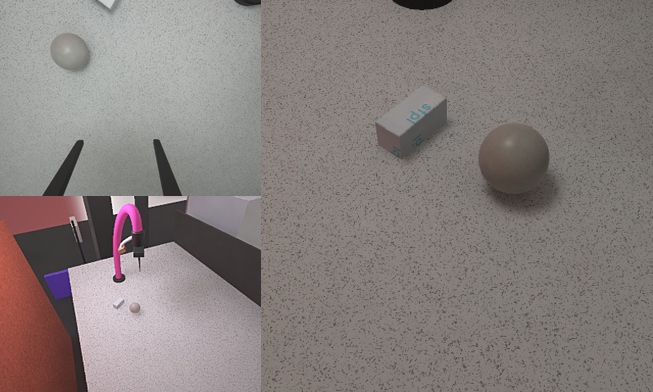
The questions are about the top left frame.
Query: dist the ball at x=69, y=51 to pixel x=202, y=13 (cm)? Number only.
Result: 24.2
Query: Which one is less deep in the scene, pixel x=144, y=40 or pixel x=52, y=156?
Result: pixel x=144, y=40
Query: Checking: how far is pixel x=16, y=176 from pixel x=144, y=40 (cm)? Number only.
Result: 49.1
